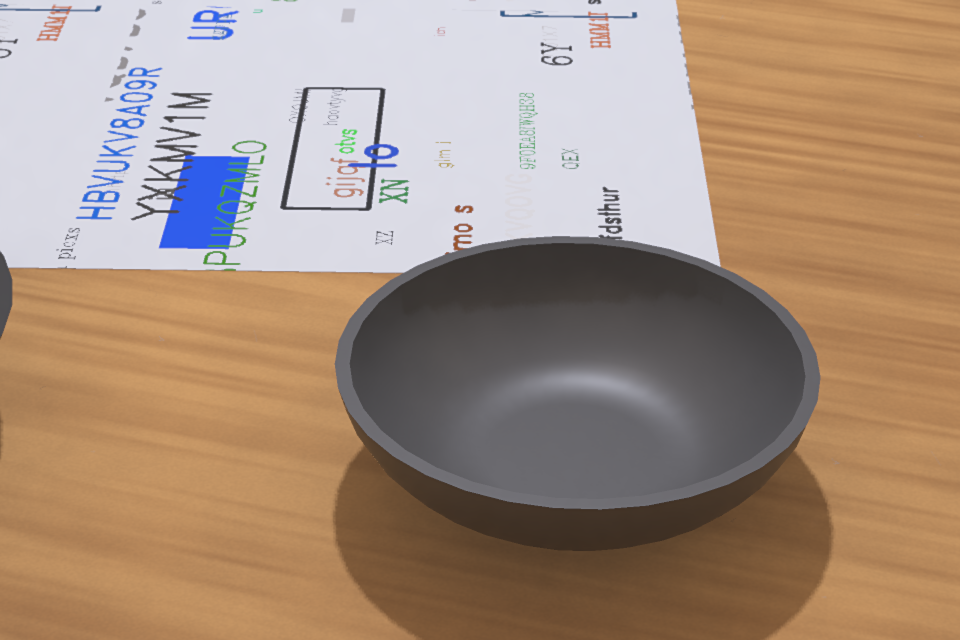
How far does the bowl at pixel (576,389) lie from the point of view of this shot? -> ~43.5 centimeters
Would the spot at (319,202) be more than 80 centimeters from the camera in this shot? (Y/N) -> N
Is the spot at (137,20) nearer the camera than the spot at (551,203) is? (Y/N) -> N
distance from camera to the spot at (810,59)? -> ~58.5 centimeters
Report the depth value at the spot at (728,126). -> ~54.9 centimeters
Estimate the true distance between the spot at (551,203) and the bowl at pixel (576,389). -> ~8.9 centimeters
